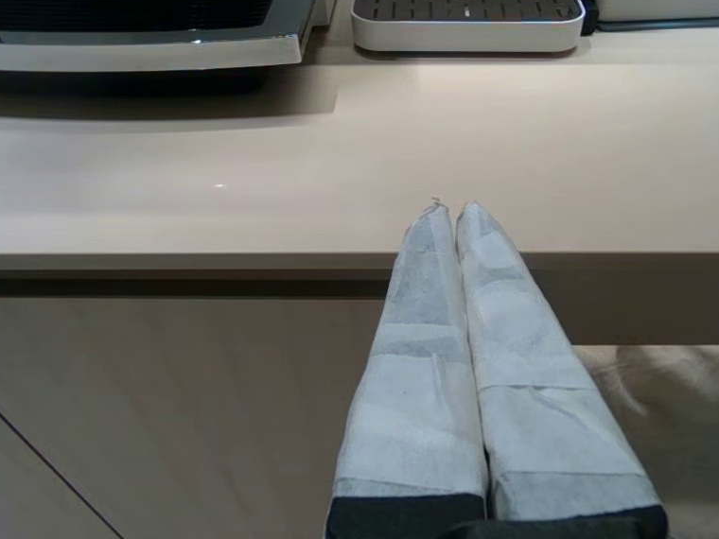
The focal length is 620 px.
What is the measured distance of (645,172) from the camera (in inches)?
15.17

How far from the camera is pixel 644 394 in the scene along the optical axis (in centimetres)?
66.5

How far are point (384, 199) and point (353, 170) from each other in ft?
0.121

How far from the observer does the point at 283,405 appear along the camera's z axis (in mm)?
472

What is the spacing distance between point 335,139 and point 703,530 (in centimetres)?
63.2

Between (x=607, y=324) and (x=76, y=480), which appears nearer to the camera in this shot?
(x=607, y=324)

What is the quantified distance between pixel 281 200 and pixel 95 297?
12.8 cm

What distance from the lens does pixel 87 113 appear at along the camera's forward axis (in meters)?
0.465

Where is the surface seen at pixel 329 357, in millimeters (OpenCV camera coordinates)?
(-19, 59, 420)

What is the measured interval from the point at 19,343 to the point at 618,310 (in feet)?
1.310

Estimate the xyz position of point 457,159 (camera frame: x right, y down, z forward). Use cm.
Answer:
(6.6, -7.4, 40.5)

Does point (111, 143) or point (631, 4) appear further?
point (631, 4)

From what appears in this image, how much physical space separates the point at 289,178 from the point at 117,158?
0.123 meters

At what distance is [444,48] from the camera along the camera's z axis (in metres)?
0.490

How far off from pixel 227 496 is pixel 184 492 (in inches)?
1.59

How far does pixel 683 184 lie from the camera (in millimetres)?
374

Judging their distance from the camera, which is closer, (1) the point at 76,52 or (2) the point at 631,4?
(1) the point at 76,52

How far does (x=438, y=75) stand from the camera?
477 millimetres

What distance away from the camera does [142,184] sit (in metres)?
0.406

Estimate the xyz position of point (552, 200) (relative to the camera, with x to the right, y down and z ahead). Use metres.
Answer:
(0.119, -0.043, 0.372)

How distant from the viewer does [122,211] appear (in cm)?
39.0

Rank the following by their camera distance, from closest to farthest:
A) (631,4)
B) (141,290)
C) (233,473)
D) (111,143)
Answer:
(141,290) < (111,143) < (631,4) < (233,473)

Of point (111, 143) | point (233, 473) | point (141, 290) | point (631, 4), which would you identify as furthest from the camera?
point (233, 473)
